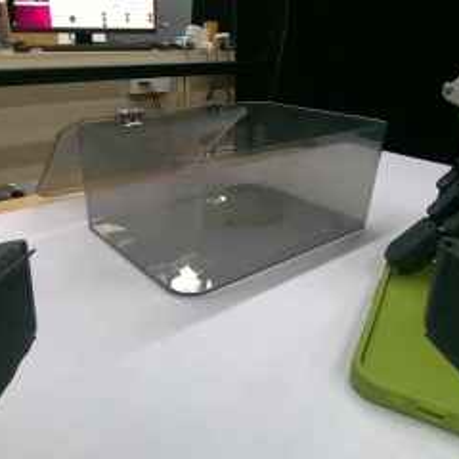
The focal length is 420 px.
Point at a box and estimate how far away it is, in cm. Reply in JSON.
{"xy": [226, 186], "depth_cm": 26.9}
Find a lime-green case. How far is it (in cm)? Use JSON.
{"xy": [404, 377], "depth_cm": 21.7}
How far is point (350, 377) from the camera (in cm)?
21.6
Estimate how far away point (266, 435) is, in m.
0.19
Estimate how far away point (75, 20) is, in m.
1.69
